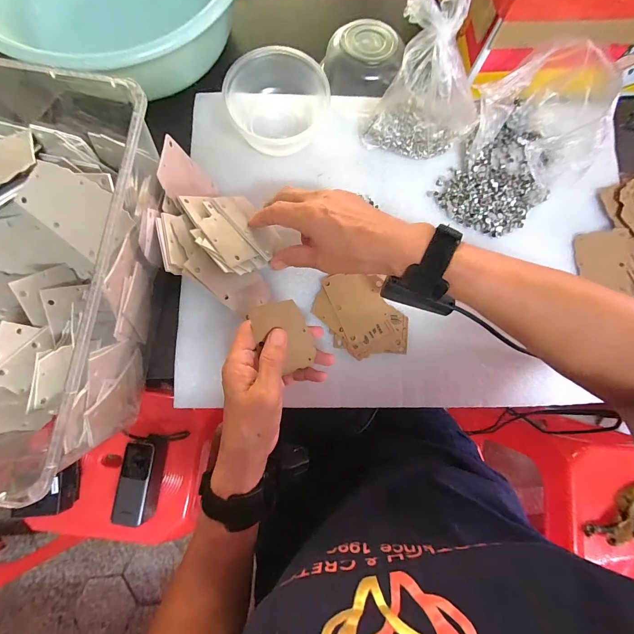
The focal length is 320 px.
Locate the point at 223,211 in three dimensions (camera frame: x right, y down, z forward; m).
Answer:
(-0.095, -0.105, 0.326)

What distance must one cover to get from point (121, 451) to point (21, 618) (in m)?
0.94

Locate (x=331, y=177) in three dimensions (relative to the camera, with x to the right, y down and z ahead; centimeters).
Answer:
(1.7, -16.5, 38.7)

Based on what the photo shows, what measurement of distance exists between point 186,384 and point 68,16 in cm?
46.3

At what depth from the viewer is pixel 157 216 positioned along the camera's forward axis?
0.30 metres

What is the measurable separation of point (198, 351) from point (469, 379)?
30.1 cm

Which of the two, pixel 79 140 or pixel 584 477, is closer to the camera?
pixel 79 140

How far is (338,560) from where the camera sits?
0.773 ft

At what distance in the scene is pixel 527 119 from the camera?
38.6 centimetres

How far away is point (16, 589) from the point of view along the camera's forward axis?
3.075 ft

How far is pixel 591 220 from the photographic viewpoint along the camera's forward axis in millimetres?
389

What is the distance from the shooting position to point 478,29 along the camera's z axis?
0.35 metres

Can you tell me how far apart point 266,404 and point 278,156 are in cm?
29.1

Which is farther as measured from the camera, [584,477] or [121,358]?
[584,477]

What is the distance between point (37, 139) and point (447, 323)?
17.22 inches

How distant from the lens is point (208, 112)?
387 millimetres

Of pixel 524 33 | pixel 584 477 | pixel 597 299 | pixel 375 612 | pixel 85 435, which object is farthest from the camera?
pixel 584 477

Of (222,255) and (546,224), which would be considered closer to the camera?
(222,255)

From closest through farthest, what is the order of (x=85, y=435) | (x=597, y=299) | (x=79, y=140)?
(x=597, y=299)
(x=85, y=435)
(x=79, y=140)

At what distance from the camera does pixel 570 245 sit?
15.05 inches

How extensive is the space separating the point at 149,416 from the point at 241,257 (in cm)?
46.1

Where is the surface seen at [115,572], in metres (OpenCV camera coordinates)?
(-0.614, 0.780, 0.952)

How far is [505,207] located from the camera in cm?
38.3
